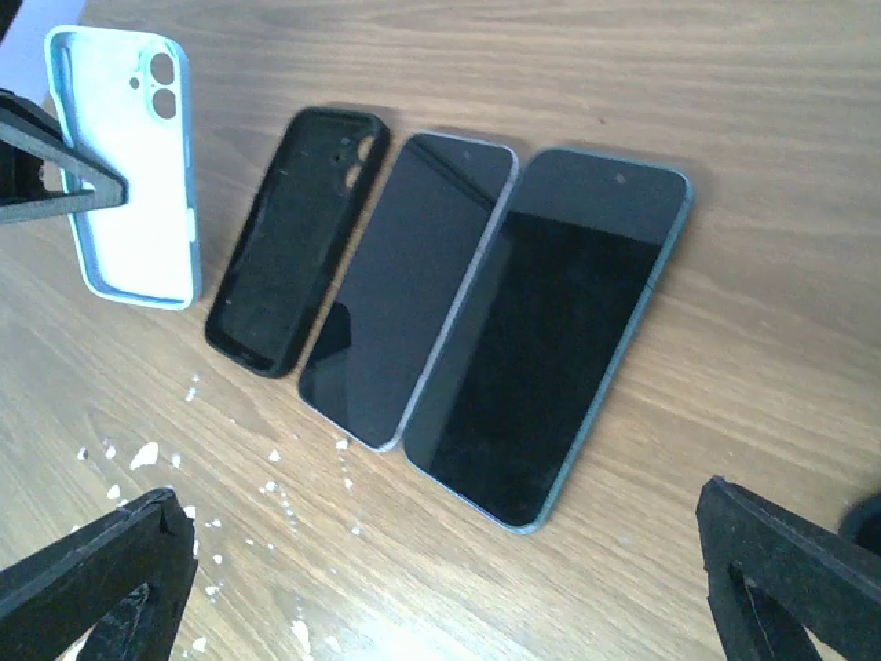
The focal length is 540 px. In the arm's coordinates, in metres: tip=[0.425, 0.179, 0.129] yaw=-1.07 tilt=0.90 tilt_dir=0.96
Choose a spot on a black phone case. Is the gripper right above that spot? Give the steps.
Black phone case: at (320, 233)
Spot straight below the gripper: (606, 512)
Gap right in the picture ~ -0.136 m
Gap up in the picture ~ 0.144 m
Picture right, in the arm's axes = (cos(yaw), sin(yaw)) = (cos(-1.07), sin(-1.07)) = (0.480, -0.877)
Picture up, in the arm's axes = (-sin(yaw), cos(yaw)) = (0.877, 0.480)
Move = gap right * picture right + gap up * picture up = -0.136 * (0.480, -0.877) + 0.144 * (0.877, 0.480) = (0.061, 0.188) m
Target = tip + move = (0.425, 0.179) + (0.061, 0.188) = (0.486, 0.367) m
Length of the move = sqrt(0.061**2 + 0.188**2) = 0.198 m
Lined up (within 0.02 m)? 0.198 >= 0.02, so no
